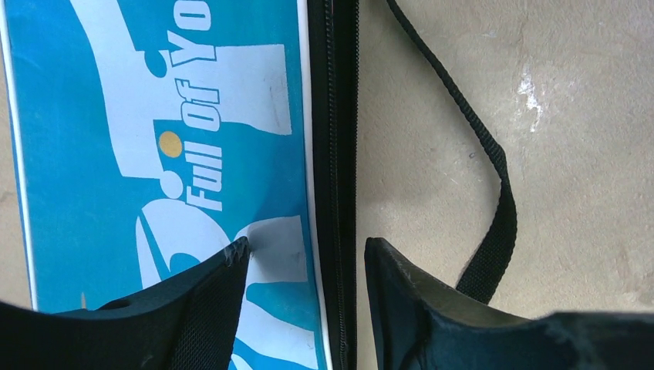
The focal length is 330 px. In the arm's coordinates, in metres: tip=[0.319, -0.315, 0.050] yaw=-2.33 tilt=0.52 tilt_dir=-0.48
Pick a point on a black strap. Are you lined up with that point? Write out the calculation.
Black strap: at (489, 262)
Spot straight below the gripper: (314, 244)
Error right in the picture ~ 0.088 m
Error up in the picture ~ -0.023 m
Picture right, in the arm's axes = (cos(yaw), sin(yaw)) = (cos(-2.33), sin(-2.33)) = (-0.688, -0.725)
Picture up, in the arm's axes = (-sin(yaw), cos(yaw)) = (0.725, -0.688)
Move = error right * picture right + error up * picture up = 0.088 * (-0.688, -0.725) + (-0.023) * (0.725, -0.688) = (-0.077, -0.048) m
Goal = tip + move = (0.319, -0.315) + (-0.077, -0.048) = (0.242, -0.363) m
Distance to move = sqrt((-0.077)**2 + (-0.048)**2) = 0.091 m
Lined up (within 0.02 m)? 0.091 >= 0.02, so no
